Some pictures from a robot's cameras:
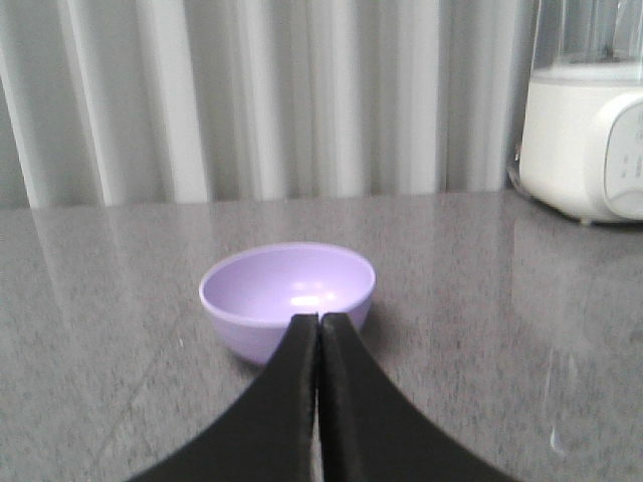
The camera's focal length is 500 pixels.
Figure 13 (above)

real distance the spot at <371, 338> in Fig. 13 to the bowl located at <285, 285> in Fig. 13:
3.4 inches
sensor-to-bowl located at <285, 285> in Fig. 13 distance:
17.0 inches
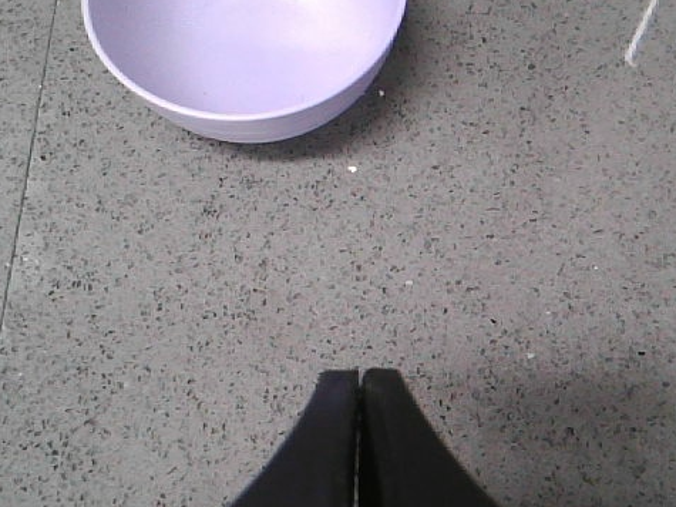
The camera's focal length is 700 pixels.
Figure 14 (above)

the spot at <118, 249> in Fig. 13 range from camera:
24.4 inches
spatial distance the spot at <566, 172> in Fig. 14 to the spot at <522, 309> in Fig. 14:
2.7 inches
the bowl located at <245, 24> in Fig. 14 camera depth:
13.5 inches
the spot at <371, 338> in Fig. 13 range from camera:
15.7 inches
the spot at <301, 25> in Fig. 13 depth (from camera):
28.7 inches
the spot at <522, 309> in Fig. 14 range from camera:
11.6 inches
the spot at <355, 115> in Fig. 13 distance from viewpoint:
29.6 inches
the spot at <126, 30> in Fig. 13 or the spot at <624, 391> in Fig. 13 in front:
the spot at <624, 391> in Fig. 13
